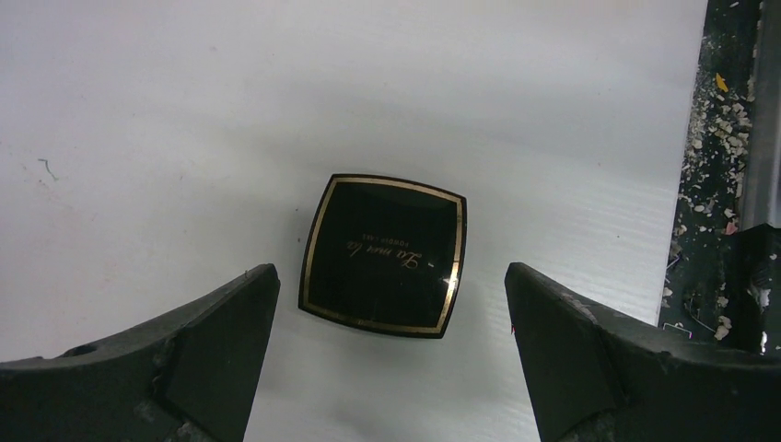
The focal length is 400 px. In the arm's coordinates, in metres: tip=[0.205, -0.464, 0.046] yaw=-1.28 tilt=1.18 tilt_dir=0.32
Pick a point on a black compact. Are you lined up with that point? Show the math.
Black compact: pixel (382, 253)
Going straight down, the gripper lands at: (394, 279)
Offset right in the picture ≈ -0.005 m
Offset up in the picture ≈ 0.010 m
Picture right, in the arm's axes = (cos(yaw), sin(yaw)) = (cos(-1.28), sin(-1.28)) = (0.287, -0.958)
Picture up, in the arm's axes = (-sin(yaw), cos(yaw)) = (0.958, 0.287)
Move = offset right · picture right + offset up · picture up = -0.005 · (0.287, -0.958) + 0.010 · (0.958, 0.287) = (0.008, 0.008) m
New position = tip + move = (0.205, -0.464) + (0.008, 0.008) = (0.213, -0.456) m
Length of the move = √(0.008² + 0.008²) = 0.011 m
Lined up (within 0.02 m)? 0.011 < 0.02, so yes
